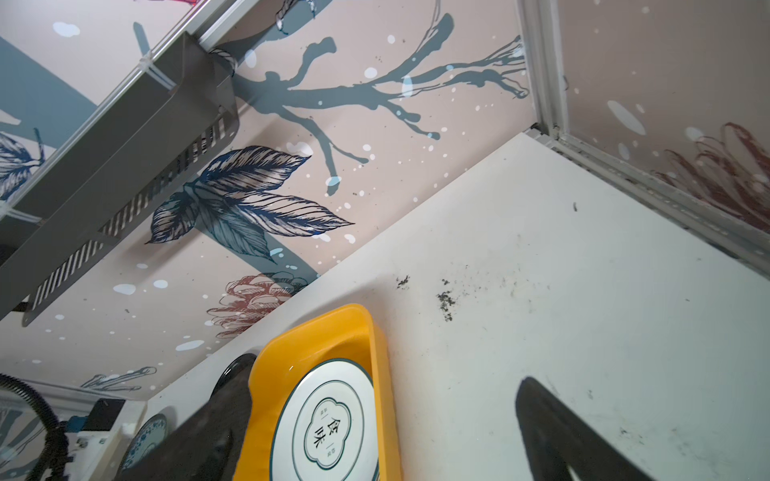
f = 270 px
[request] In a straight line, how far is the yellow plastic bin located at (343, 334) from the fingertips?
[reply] It measures 39.6 cm.
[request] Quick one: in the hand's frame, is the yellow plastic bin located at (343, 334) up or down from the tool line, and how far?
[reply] It's 26.3 cm down in the gripper's frame.
